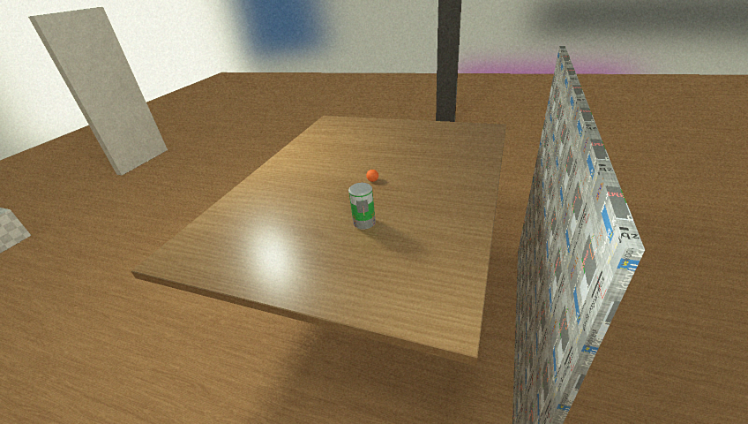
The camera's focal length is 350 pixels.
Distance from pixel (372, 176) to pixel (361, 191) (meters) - 0.262 metres
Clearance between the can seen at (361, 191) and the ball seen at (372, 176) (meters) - 0.193 metres
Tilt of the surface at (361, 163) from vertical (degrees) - 90°
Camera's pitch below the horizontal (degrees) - 35°
